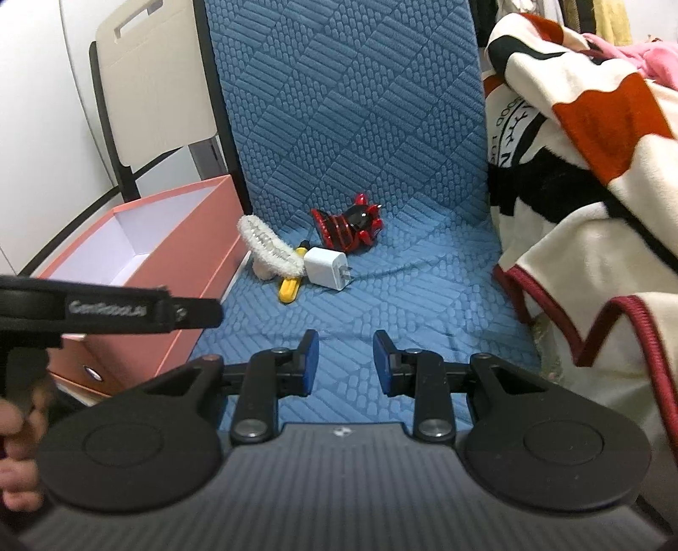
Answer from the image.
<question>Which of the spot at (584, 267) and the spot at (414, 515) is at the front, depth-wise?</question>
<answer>the spot at (414, 515)</answer>
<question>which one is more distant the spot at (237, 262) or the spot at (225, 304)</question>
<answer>the spot at (237, 262)</answer>
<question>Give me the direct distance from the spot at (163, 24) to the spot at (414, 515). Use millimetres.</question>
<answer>616 mm</answer>
